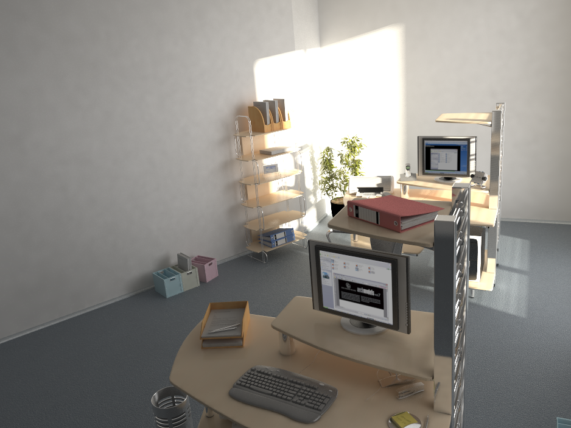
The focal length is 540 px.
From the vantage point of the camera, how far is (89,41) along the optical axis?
15.1 feet

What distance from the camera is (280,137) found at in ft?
20.1

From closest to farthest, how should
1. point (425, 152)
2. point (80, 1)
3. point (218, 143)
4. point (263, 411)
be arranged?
point (263, 411), point (80, 1), point (425, 152), point (218, 143)

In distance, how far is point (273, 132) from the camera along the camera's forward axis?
5.52 meters

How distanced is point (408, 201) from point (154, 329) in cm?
295

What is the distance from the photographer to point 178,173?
5388 millimetres

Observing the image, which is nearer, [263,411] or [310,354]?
[263,411]

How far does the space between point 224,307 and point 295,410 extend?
0.96 m

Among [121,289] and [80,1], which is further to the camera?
[121,289]

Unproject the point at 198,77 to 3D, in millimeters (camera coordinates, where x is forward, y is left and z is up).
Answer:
(5330, 858, 1354)

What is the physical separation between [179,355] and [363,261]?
110 cm

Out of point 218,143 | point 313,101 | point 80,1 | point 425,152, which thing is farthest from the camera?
point 313,101

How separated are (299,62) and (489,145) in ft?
7.83

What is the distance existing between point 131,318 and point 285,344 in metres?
2.55

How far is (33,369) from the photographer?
4149 millimetres

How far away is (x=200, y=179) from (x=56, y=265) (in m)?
1.62

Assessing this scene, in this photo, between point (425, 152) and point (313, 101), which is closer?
point (425, 152)

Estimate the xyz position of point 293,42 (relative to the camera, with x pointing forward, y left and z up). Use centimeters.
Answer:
(599, -8, 190)

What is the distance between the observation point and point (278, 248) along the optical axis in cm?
619

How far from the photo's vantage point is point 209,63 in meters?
5.37

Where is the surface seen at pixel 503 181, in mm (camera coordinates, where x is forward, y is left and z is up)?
(6331, -2538, 383)

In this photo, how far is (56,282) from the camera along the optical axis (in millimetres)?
4815

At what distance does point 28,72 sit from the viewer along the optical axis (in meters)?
4.36
